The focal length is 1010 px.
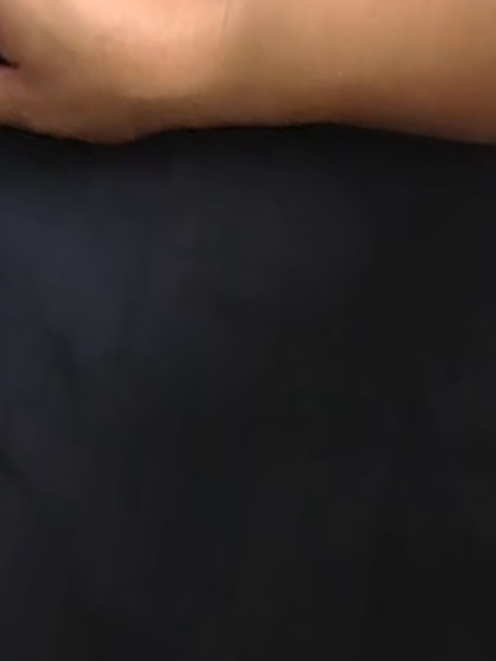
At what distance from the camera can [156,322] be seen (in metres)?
0.332

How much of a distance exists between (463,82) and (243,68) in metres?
0.070

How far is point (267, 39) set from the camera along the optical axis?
315 millimetres

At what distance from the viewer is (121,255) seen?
13.32 inches

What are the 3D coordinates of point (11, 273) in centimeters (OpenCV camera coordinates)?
(-7.7, -1.9, 34.1)

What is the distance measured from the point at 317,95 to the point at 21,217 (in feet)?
0.352

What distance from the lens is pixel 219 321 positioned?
33.2 centimetres

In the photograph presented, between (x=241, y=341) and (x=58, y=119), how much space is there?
0.096 meters

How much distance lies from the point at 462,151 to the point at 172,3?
10.7 centimetres

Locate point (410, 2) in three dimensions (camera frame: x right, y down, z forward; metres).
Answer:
(0.050, -0.101, 0.308)

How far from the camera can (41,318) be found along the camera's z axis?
13.14 inches

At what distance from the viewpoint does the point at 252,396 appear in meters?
0.324

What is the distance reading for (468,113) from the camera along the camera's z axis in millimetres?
326

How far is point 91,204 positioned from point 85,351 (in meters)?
0.053

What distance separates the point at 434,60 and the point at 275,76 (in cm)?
5.1

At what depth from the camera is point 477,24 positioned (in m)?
0.306

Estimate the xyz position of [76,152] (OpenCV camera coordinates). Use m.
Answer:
(-0.058, -0.061, 0.355)

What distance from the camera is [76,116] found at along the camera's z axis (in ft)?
1.110
